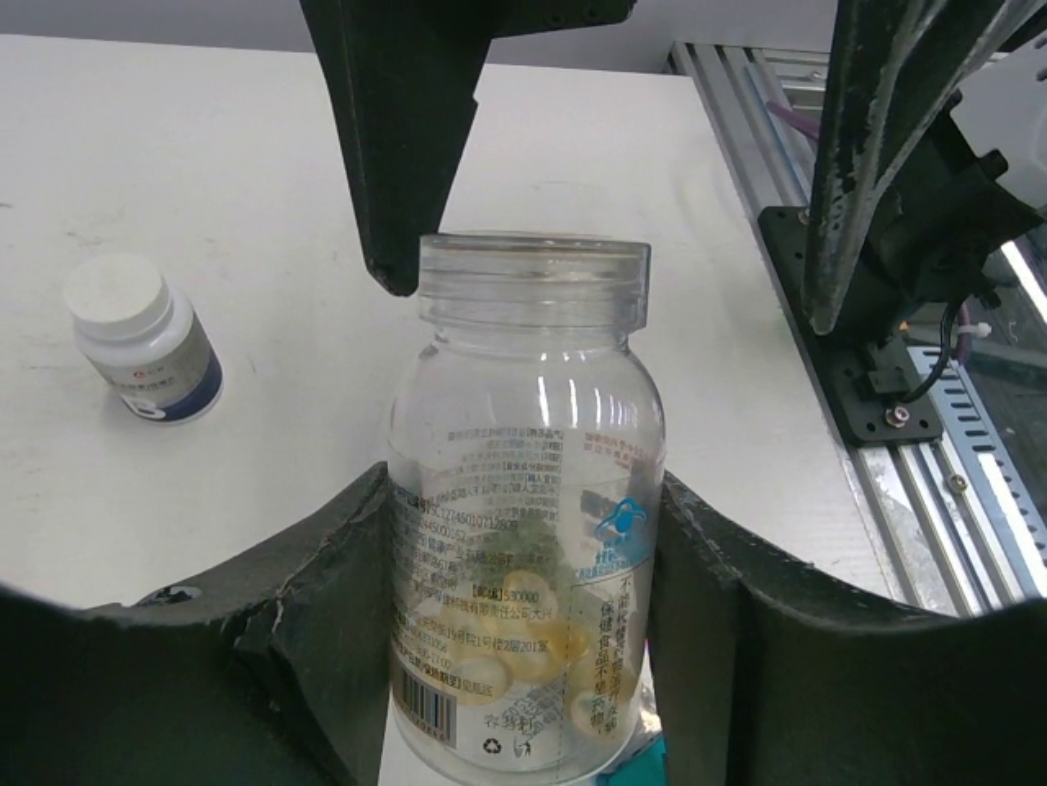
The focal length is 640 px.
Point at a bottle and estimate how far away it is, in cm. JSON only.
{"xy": [529, 426], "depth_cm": 9.6}
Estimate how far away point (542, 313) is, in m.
0.096
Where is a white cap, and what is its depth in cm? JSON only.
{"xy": [118, 295], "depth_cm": 27.2}
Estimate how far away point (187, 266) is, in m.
0.385
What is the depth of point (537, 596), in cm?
10.0
